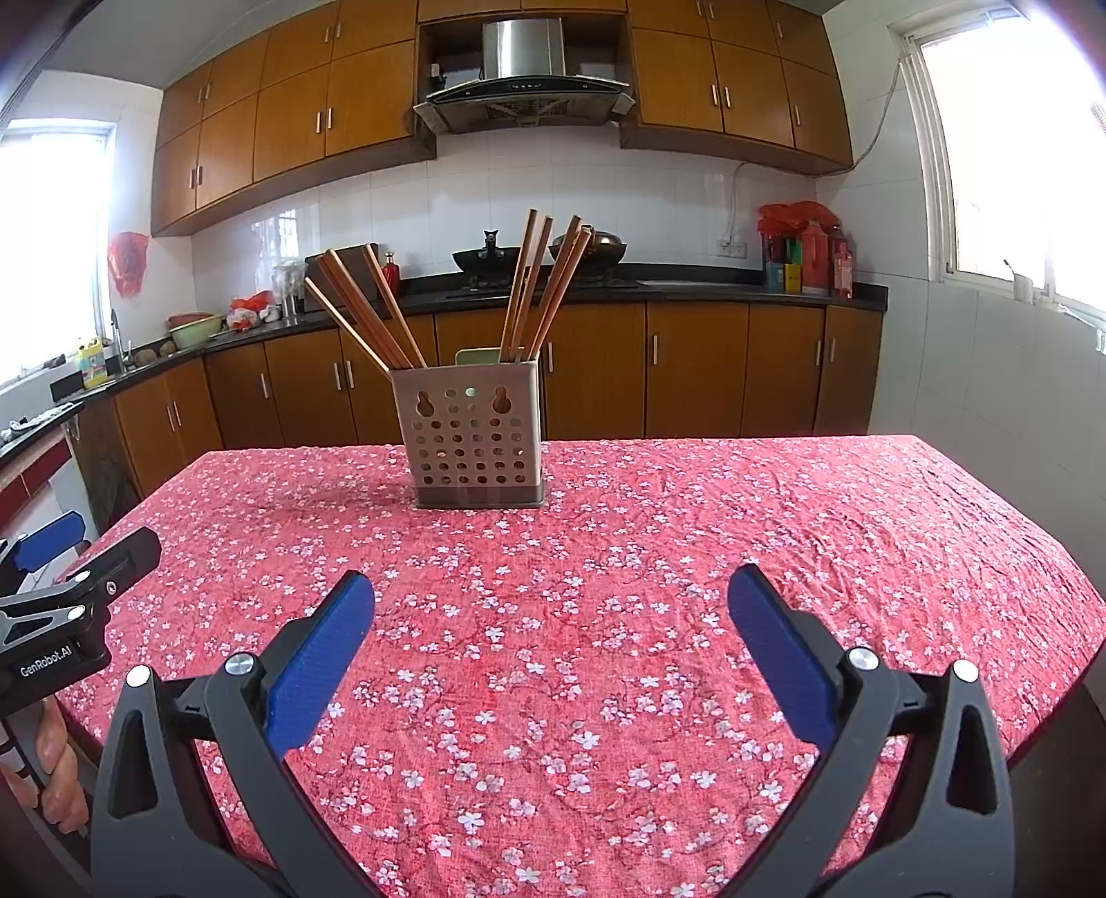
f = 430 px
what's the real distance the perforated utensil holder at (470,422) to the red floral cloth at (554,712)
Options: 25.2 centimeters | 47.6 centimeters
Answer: 25.2 centimeters
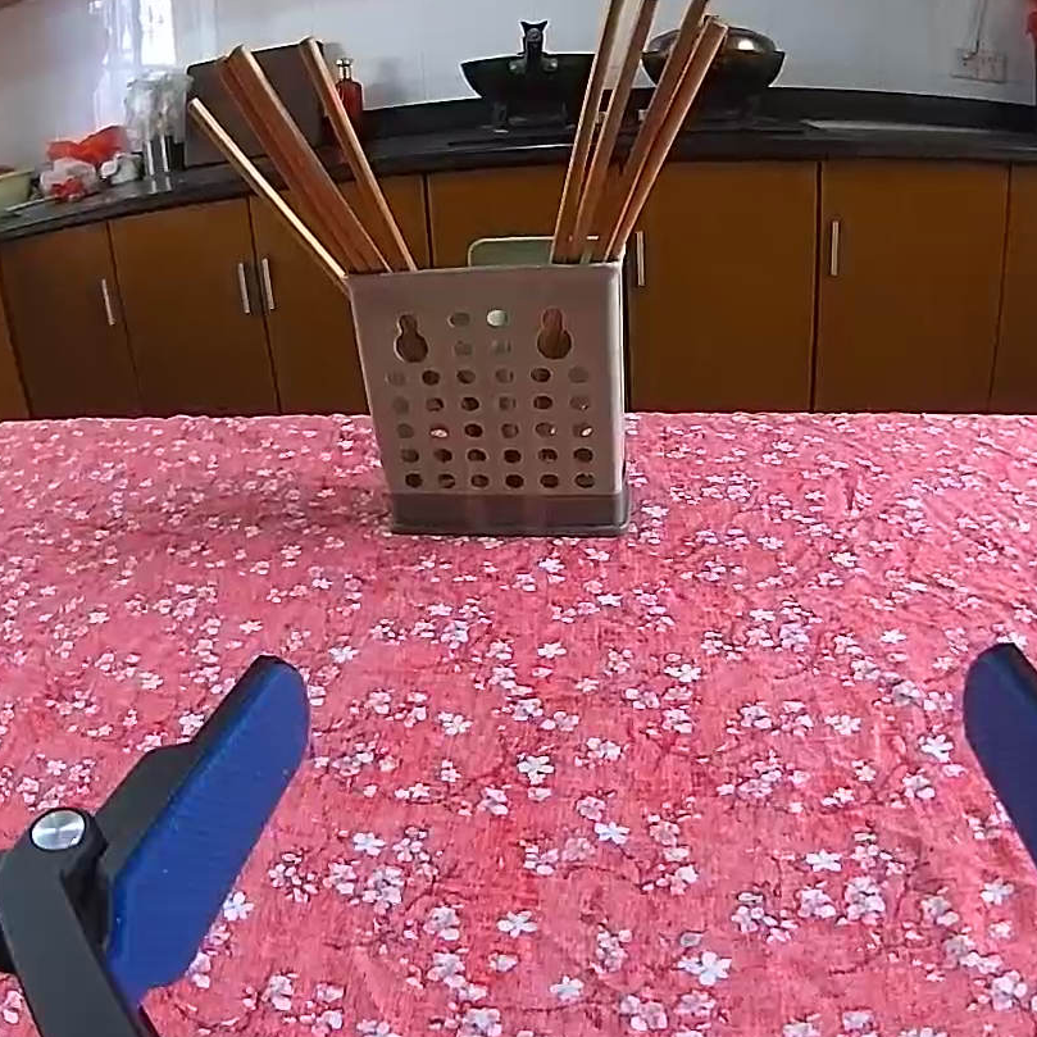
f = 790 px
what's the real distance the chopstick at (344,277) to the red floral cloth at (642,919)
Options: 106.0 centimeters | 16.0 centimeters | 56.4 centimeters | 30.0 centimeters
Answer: 30.0 centimeters
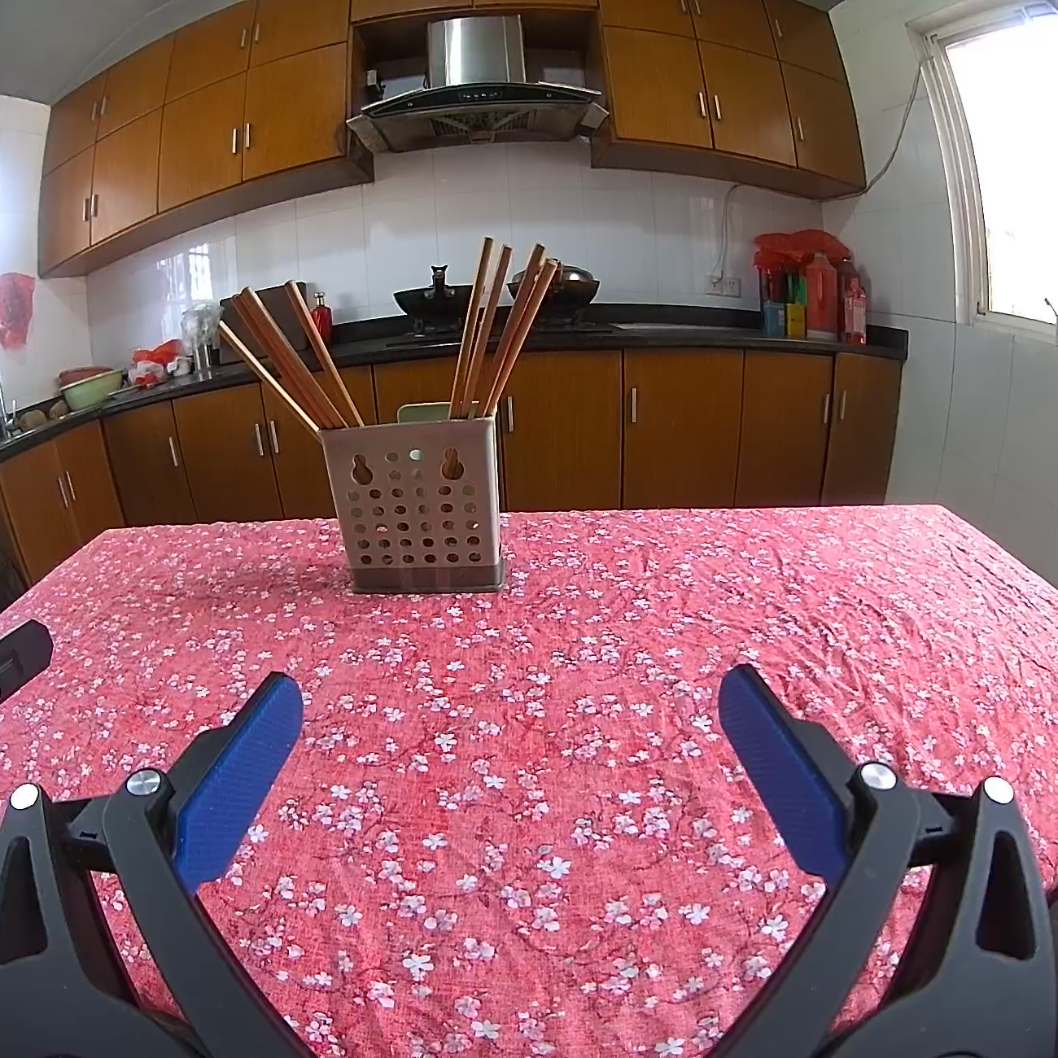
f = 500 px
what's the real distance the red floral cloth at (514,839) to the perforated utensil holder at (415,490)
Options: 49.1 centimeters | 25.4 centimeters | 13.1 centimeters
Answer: 25.4 centimeters
